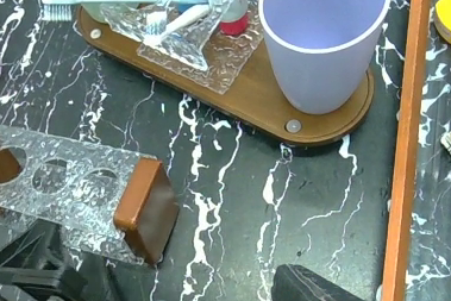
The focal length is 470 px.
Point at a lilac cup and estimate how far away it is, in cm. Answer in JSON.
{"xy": [324, 0], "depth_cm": 32.6}
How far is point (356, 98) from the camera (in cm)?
36.9
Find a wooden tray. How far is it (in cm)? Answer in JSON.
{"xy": [256, 101], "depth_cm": 39.6}
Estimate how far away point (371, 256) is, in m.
0.363
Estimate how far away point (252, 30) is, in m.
0.413
